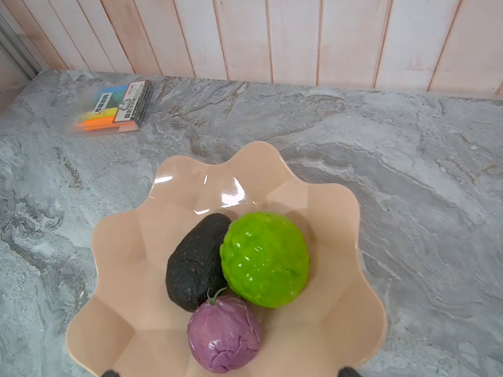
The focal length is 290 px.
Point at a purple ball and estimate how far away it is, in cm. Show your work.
Position in the image: (223, 326)
Edges: (189, 345), (257, 322)
Apparent size = sqrt((257 - 189)^2 + (345 - 322)^2) = 72 px
Physical size: about 5.6 cm
Depth = focal length * physical size / apparent size = 290 * 5.6 / 72 = 22.6 cm
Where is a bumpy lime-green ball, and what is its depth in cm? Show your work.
Position in the image: (263, 251)
Edges: (252, 213), (278, 306)
Apparent size = sqrt((278 - 252)^2 + (306 - 213)^2) = 97 px
Physical size: about 7.4 cm
Depth = focal length * physical size / apparent size = 290 * 7.4 / 97 = 22.1 cm
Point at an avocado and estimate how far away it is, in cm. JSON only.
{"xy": [195, 278], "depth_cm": 25.0}
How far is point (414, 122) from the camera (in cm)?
33.6
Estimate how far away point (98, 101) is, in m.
0.49
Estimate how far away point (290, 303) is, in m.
0.26
